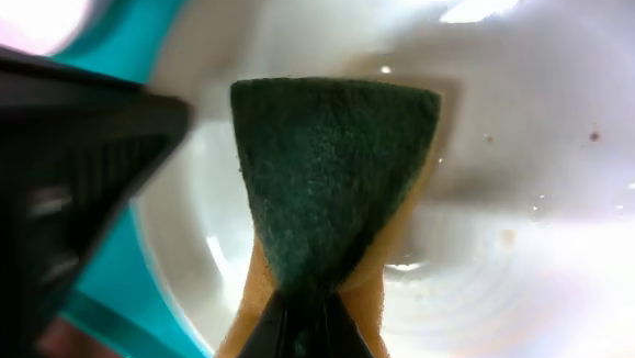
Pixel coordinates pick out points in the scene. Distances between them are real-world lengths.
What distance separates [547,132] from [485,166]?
0.065ft

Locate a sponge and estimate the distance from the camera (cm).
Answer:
[328, 171], 8.2 cm

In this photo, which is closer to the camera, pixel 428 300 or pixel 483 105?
pixel 483 105

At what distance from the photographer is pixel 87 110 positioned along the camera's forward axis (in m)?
0.079

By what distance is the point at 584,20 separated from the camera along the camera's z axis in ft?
0.323

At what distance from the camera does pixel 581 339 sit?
0.118m

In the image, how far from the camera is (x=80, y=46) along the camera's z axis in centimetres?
19.2

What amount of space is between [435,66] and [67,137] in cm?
10.5

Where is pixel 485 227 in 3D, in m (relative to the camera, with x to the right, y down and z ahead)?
(0.057, 0.017, 0.124)

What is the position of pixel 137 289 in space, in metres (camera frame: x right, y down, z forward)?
(-0.120, 0.074, 0.232)

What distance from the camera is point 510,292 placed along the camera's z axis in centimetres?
12.6

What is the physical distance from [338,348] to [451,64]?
3.63 inches

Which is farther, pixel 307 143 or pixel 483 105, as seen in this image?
pixel 483 105

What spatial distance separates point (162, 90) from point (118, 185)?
0.036 m

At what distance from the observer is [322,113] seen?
83mm

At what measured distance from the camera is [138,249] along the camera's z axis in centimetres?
21.9

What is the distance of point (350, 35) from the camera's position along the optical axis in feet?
0.392

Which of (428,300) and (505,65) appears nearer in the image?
(505,65)
